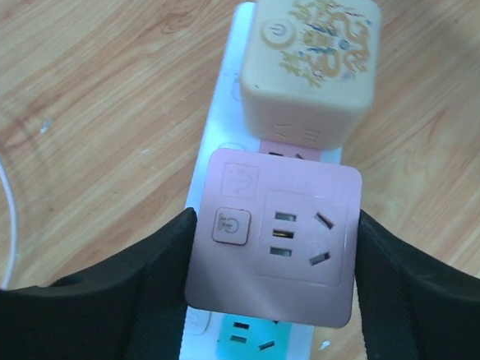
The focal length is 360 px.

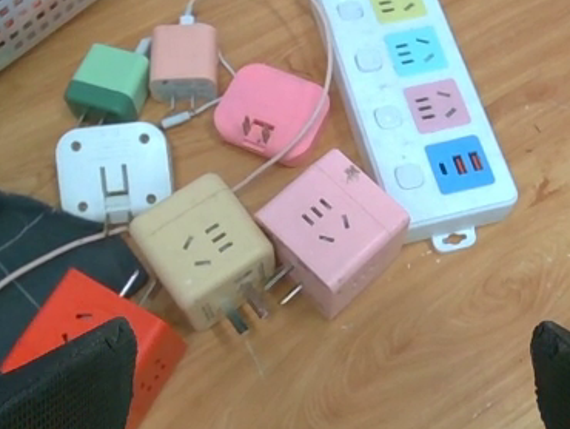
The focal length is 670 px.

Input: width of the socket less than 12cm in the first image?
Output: yes
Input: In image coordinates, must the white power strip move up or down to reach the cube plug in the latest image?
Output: down
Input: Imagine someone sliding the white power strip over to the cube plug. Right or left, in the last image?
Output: left
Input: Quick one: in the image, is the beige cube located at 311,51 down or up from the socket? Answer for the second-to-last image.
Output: up
